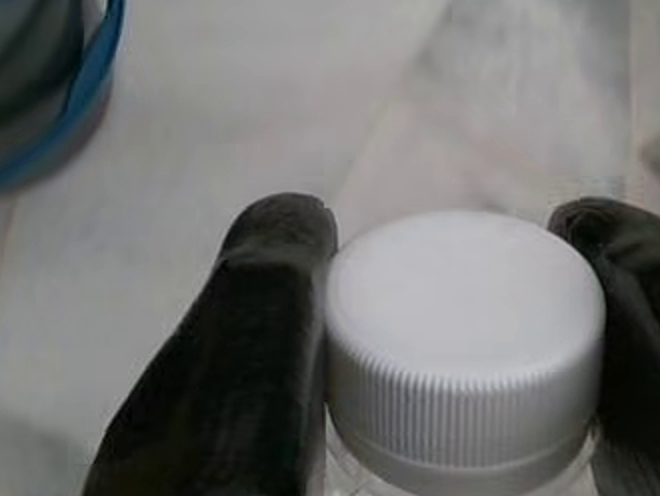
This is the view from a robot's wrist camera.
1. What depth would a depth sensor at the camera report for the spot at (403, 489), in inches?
3.1 inches
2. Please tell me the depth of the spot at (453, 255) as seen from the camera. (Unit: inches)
3.4 inches
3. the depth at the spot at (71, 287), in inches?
28.1 inches
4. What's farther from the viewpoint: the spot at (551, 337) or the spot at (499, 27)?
the spot at (499, 27)
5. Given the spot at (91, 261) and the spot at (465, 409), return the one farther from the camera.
the spot at (91, 261)
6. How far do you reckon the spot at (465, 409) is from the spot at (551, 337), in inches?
0.4 inches
